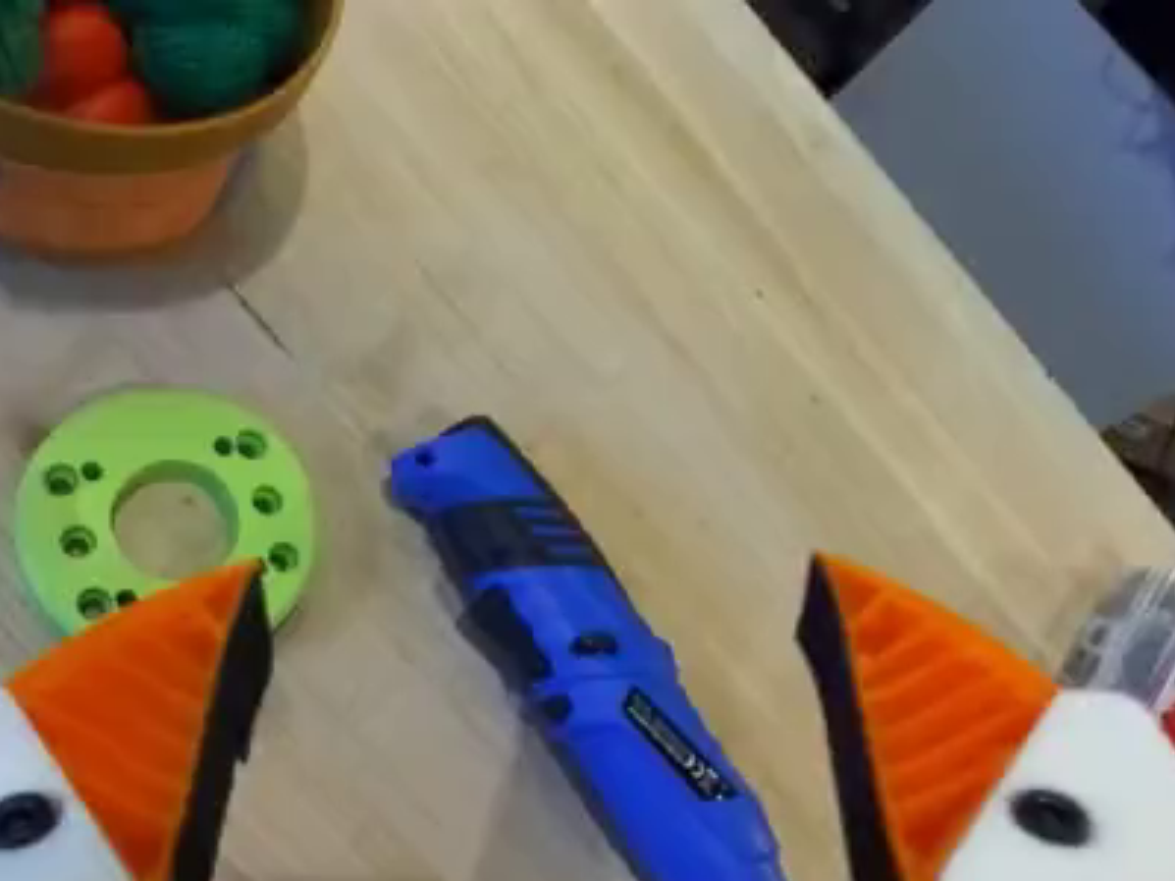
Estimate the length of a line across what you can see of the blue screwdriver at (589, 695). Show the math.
Actual size ≈ 5.2 cm
Endpoints: (539, 730), (665, 643)
Apparent size = √((665 - 539)² + (730 - 643)²) = 153 px
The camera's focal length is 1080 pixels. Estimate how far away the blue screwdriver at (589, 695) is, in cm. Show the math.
Depth = focal length × actual size / apparent size = 1080 × 5.2 / 153 = 36.7 cm
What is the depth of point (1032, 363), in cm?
55.6
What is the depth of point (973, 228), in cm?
141.4
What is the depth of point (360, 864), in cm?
34.5
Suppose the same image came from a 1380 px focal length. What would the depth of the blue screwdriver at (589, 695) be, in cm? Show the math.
Depth = focal length × actual size / apparent size = 1380 × 5.2 / 153 = 46.9 cm
